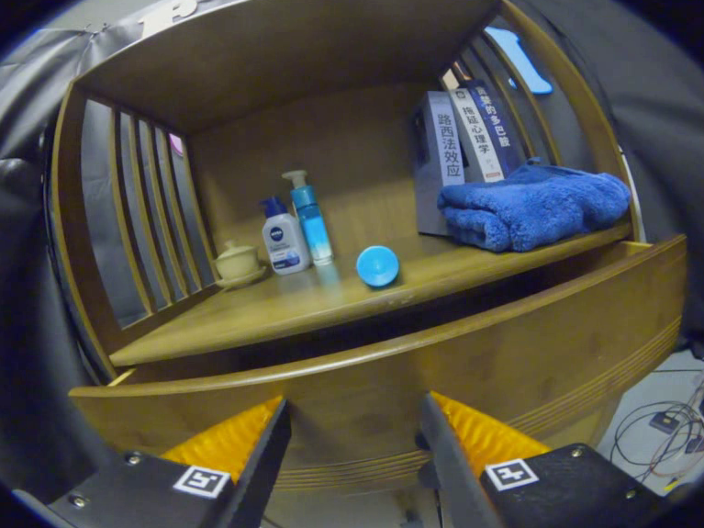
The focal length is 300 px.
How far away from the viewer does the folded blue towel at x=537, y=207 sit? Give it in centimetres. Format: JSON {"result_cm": 20.8}
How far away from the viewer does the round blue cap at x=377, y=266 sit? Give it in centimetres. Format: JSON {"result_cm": 22.5}
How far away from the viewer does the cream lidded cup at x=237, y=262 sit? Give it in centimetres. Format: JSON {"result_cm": 46.1}
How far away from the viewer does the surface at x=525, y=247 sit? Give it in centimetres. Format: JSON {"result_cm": 21.4}
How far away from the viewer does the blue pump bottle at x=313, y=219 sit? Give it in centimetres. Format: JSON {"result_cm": 48.6}
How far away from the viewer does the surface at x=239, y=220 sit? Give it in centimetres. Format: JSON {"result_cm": 54.9}
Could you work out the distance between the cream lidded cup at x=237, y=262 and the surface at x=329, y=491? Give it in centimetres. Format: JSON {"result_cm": 40.1}
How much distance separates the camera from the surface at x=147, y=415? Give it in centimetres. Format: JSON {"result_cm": 14.2}
